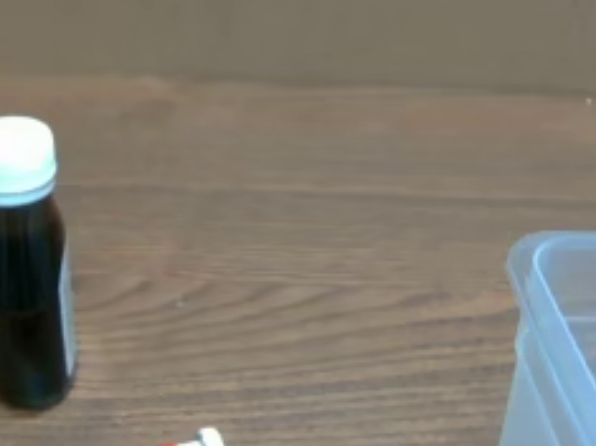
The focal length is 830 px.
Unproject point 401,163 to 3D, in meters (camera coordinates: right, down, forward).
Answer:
(0.064, -0.038, 0.521)

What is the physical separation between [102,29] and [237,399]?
0.35 metres

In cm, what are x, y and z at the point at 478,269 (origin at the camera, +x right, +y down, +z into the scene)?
(9.2, 2.4, 43.1)

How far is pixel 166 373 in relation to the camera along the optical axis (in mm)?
349

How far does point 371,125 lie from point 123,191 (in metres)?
0.18

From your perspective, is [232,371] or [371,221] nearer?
[232,371]

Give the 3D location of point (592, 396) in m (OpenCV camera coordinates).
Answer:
(0.073, 0.043, 0.213)

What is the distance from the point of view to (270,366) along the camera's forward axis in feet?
1.18

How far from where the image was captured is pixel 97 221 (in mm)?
443

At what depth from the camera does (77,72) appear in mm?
606

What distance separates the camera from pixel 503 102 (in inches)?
24.15

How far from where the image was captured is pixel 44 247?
0.29 meters

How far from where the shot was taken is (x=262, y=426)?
32.9 cm

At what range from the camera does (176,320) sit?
378mm

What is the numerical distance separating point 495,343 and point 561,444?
6.52 inches

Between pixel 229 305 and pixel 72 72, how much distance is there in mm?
297

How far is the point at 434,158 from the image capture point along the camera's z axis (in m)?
0.53

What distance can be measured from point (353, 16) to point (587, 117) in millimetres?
183

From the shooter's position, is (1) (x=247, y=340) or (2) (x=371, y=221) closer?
(1) (x=247, y=340)

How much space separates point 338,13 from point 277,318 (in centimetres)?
28.6
